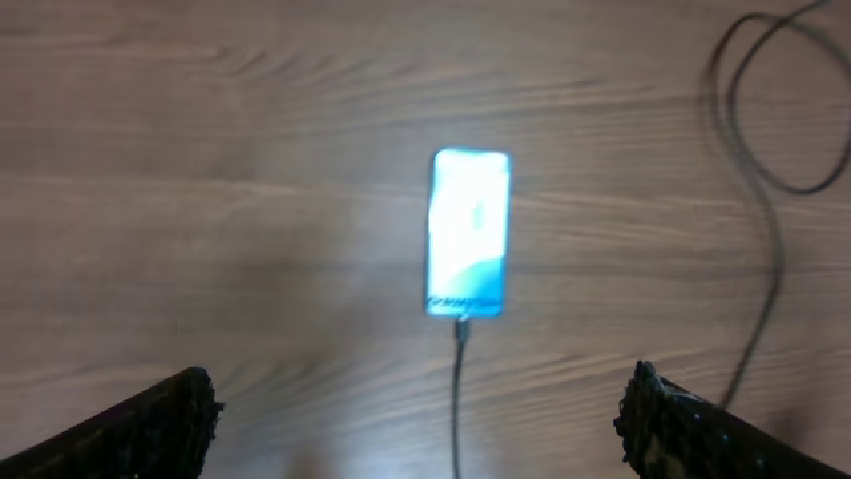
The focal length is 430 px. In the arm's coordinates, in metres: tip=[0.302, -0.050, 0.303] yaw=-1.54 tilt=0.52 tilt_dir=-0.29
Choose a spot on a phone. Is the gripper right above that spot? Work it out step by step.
Phone: at (468, 232)
Where the gripper would land: (364, 289)
Error right in the picture ≈ 0.098 m
Error up in the picture ≈ 0.055 m
Picture right, in the arm's axes = (cos(yaw), sin(yaw)) = (cos(-1.54), sin(-1.54)) = (0.031, -1.000)
Picture up, in the arm's axes = (-sin(yaw), cos(yaw)) = (1.000, 0.031)
Move = error right × picture right + error up × picture up = 0.098 × (0.031, -1.000) + 0.055 × (1.000, 0.031) = (0.058, -0.096) m
Goal = tip + move = (0.302, -0.050) + (0.058, -0.096) = (0.360, -0.146) m
Distance to move = √(0.058² + (-0.096)²) = 0.112 m
Lined up (within 0.02 m)? 0.112 ≥ 0.02, so no
